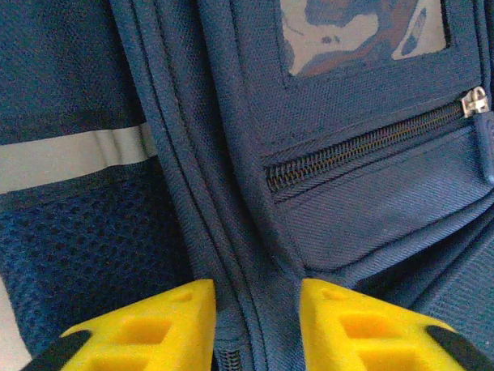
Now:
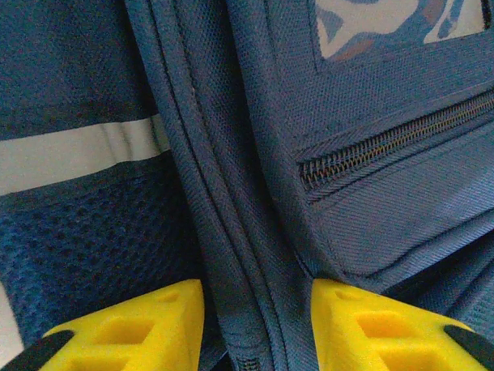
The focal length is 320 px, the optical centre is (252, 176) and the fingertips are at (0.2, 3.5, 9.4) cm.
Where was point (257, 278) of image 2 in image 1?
[236, 273]
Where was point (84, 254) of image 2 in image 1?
[76, 249]
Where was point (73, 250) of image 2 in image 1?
[66, 245]
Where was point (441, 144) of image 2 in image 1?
[403, 152]
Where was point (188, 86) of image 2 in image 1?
[172, 97]
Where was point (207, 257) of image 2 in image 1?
[191, 254]
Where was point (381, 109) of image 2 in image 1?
[344, 120]
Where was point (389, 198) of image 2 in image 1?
[353, 200]
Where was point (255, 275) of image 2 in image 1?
[234, 271]
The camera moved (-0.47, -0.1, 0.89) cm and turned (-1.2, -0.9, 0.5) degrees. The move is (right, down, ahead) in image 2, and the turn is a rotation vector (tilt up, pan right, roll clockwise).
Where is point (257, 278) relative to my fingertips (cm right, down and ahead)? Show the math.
In image 1: (236, 273)
Lens distortion: small
Without the rotation = (236, 273) rotated by (1.2, 0.9, -0.5) degrees = (242, 266)
Parallax in x = 242 − 257 = -15 px
Pixels from centre = 242 − 252 = -10 px
Depth = (focal length × move right − pixels from centre × move ahead) ÷ parallax = (320 × (-0.47) − (-10) × 0.89) ÷ (-15) = (-150.4 − (-8.9)) ÷ (-15) = -141.5 ÷ (-15) = 9.4 cm
Right of the camera = (x − centre x) × depth ÷ focal length = (257 − 252) × 9.4 ÷ 320 = 0.1 cm
Down from the camera = (y − centre y) × depth ÷ focal length = (278 − 176) × 9.4 ÷ 320 = 3.0 cm
From the fingertips = (right, down, depth) − fingertips = (0.1, 3.0, 9.4) − (0.2, 3.5, 9.4) = (-0.1, -0.5, 0.0) cm
Would closing now pinch that exact spot? yes
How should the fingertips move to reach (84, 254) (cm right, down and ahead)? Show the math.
In image 1: (76, 249)
Lens distortion: small, but the point shifts too little to triangulate reliably
Depth by eye ≈ 7.6 cm
Right of the camera = (x − centre x) × depth ÷ focal length = (84 − 252) × 7.6 ÷ 320 = -4.0 cm
Down from the camera = (y − centre y) × depth ÷ focal length = (254 − 176) × 7.6 ÷ 320 = 1.9 cm
From the fingertips = (right, down, depth) − fingertips = (-4.0, 1.9, 7.6) − (0.2, 3.5, 9.4) = (-4.2, -1.6, -1.8) cm
Would closing now pinch that exact spot? no
